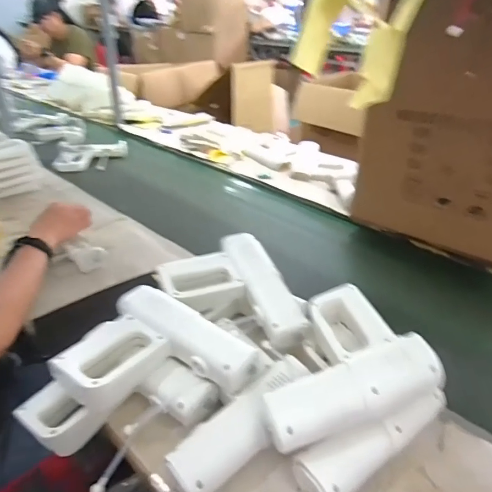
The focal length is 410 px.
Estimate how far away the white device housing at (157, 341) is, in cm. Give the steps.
Edge pixels: (51, 372), (257, 349)
Physical size ≈ 27.3 cm
Size in the image = √((257 - 51)² + (372 - 349)²) = 207 px
Depth = focal length · physical size / size in the image = 410 · 27.3 / 207 = 54.1 cm
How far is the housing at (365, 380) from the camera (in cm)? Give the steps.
Edge pixels: (270, 431), (436, 353)
Physical size ≈ 23.6 cm
Size in the image = √((436 - 270)² + (431 - 353)²) = 183 px
Depth = focal length · physical size / size in the image = 410 · 23.6 / 183 = 52.9 cm
